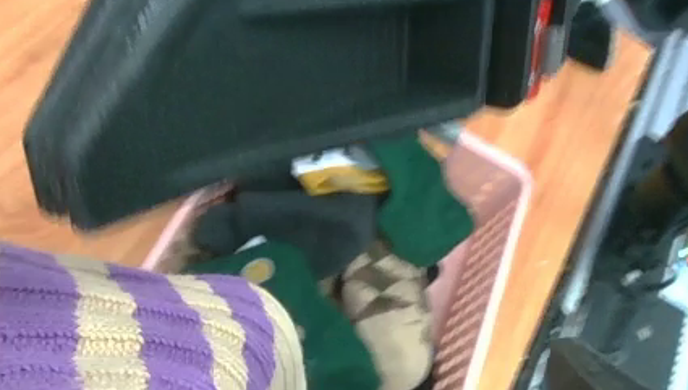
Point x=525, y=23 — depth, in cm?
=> Point x=525, y=23 sits about 13.0 centimetres away.
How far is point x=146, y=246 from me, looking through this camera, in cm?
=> Point x=146, y=246 sits about 50.1 centimetres away.
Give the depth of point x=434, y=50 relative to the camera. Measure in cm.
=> 13.3 centimetres from the camera.
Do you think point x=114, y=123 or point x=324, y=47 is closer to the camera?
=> Point x=114, y=123 is nearer the lens.
